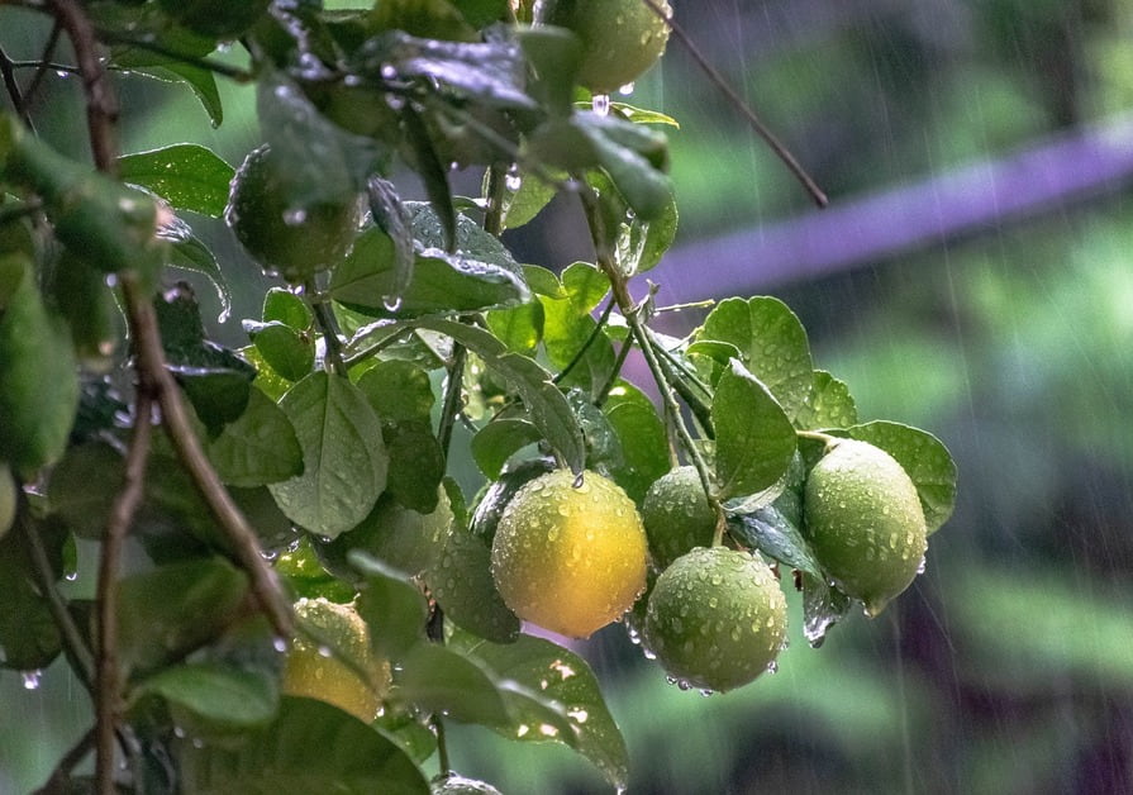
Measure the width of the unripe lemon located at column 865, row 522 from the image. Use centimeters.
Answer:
5 centimeters, roughly.
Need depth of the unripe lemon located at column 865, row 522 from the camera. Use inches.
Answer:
Depth: 32 inches.
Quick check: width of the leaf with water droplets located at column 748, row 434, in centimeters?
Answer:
roughly 3 centimeters
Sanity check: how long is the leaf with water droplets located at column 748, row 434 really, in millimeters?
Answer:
My estimate is 51 millimeters.
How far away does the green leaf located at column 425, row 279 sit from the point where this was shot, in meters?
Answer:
0.75 meters or so.
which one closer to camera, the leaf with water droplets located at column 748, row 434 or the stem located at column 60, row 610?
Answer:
The stem is closer to the camera.
